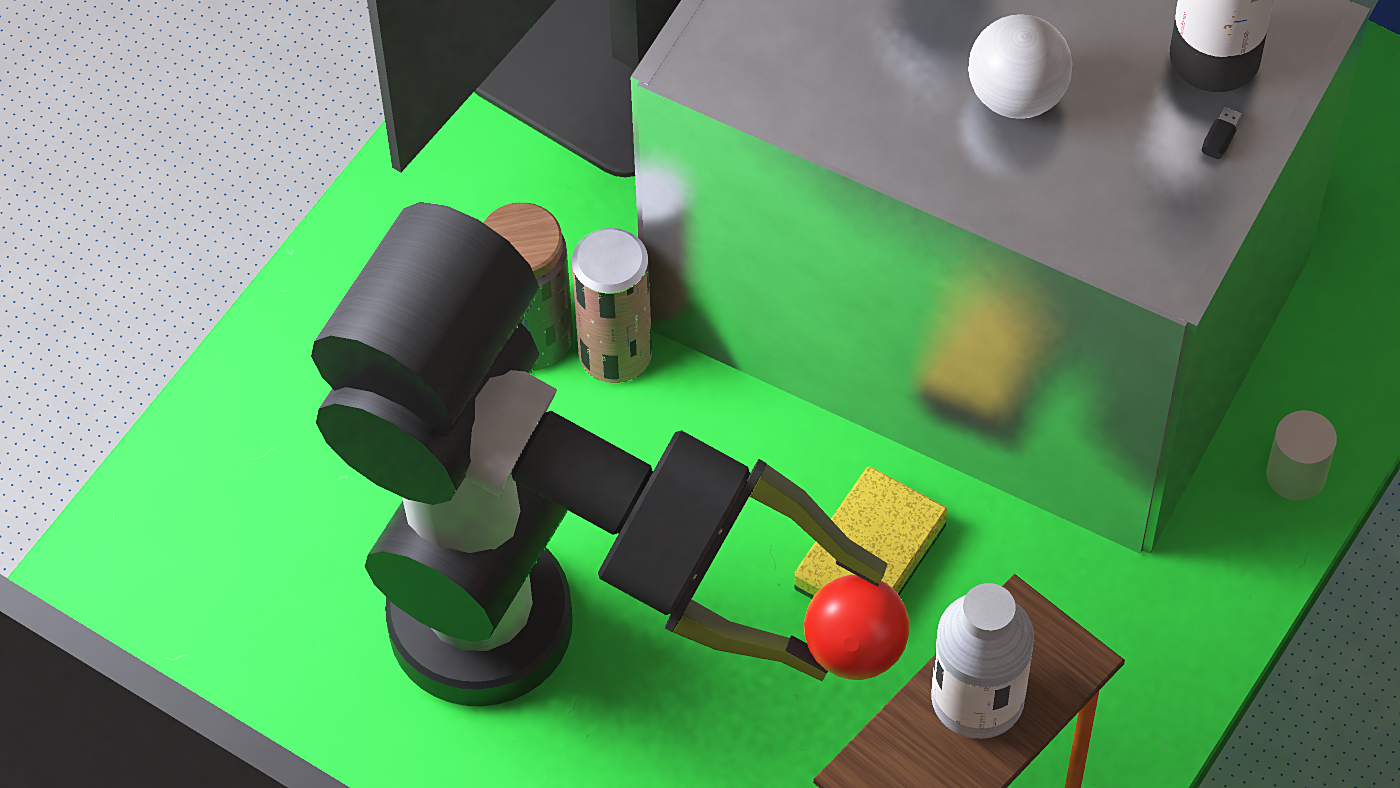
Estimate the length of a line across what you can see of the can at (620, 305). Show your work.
Actual size ≈ 5.2 cm
Opposite edges: (575, 307), (649, 304)
Size in pixels = √((649 − 575)² + (307 − 304)²) = 74 px
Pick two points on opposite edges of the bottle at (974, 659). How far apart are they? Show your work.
Actual size ≈ 5.5 cm
Opposite edges: (935, 655), (1029, 666)
Size in pixels = √((1029 − 935)² + (666 − 655)²) = 95 px
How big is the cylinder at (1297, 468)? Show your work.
Actual size ≈ 6.6 cm
Opposite edges: (1290, 499), (1312, 412)
Size in pixels = √((1312 − 1290)² + (499 − 412)²) = 90 px
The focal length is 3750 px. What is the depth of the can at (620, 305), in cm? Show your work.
Distance from the camera = focal length × actual size ÷ size in pixels = 3750 × 5.2 ÷ 74 = 263.5 cm
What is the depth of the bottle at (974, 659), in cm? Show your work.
Distance from the camera = focal length × actual size ÷ size in pixels = 3750 × 5.5 ÷ 95 = 217.1 cm
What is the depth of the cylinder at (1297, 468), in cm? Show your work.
Distance from the camera = focal length × actual size ÷ size in pixels = 3750 × 6.6 ÷ 90 = 275.0 cm
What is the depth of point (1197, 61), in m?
2.427
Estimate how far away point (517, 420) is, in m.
2.269
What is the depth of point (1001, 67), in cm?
239.0
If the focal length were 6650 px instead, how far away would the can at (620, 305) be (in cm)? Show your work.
Distance from the camera = focal length × actual size ÷ size in pixels = 6650 × 5.2 ÷ 74 = 467.3 cm
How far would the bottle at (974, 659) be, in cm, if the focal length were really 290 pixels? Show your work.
Distance from the camera = focal length × actual size ÷ size in pixels = 290 × 5.5 ÷ 95 = 16.8 cm
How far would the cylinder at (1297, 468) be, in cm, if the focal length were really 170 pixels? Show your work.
Distance from the camera = focal length × actual size ÷ size in pixels = 170 × 6.6 ÷ 90 = 12.5 cm
